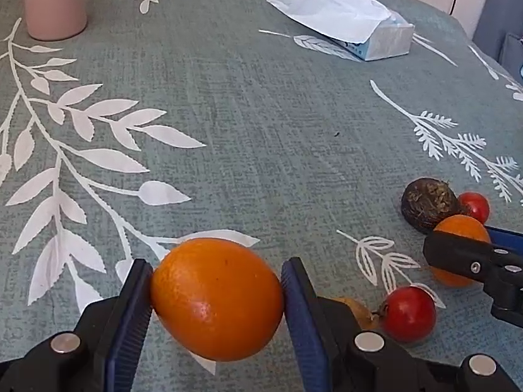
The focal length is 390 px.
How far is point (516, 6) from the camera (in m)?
1.217
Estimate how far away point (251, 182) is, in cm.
23.8
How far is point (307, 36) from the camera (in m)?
0.410
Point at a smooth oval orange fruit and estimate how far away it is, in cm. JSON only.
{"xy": [216, 299], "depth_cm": 10.1}
